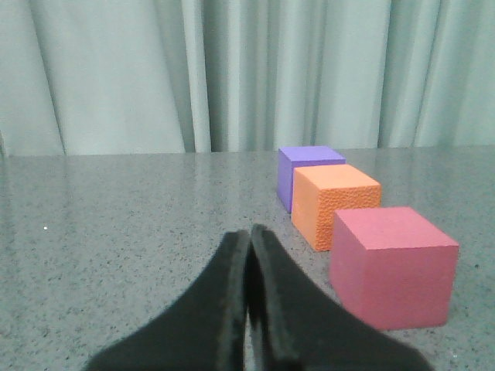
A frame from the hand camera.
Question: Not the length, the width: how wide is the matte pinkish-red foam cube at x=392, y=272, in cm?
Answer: 8.2 cm

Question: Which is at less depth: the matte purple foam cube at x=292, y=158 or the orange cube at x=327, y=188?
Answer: The orange cube

